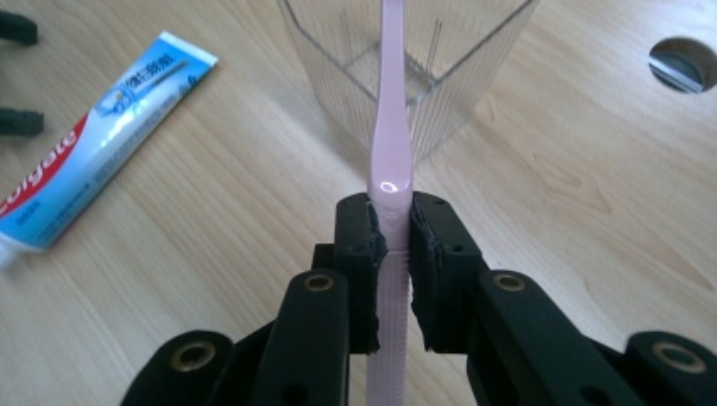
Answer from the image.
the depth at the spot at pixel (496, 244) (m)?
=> 0.243 m
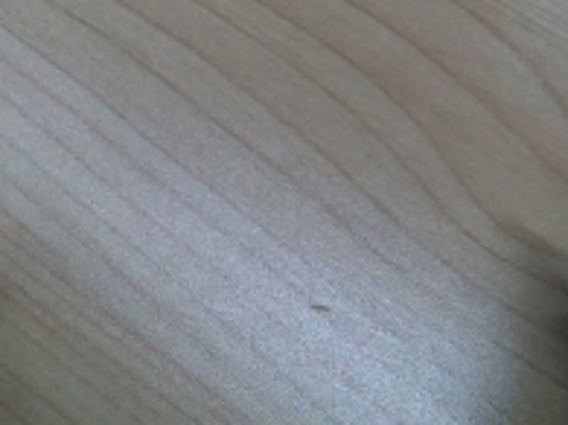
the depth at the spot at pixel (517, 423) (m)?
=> 0.097 m
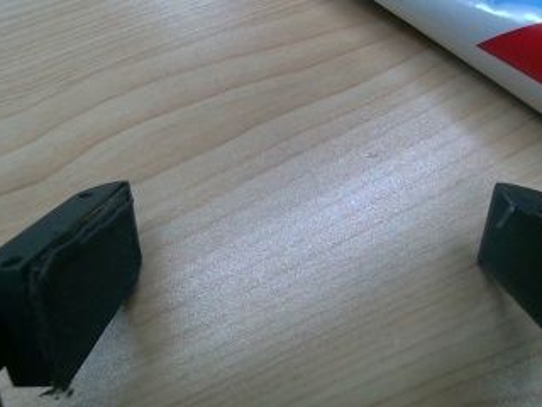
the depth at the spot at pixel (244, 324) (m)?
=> 0.093 m
